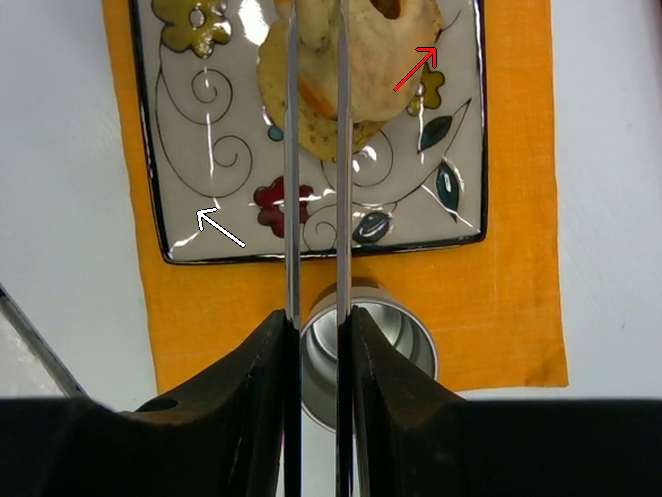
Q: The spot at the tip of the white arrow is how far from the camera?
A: About 28.7 cm from the camera.
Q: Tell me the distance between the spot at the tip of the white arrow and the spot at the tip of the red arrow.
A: Straight line: 18.0 cm.
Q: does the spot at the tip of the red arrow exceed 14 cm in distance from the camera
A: Yes.
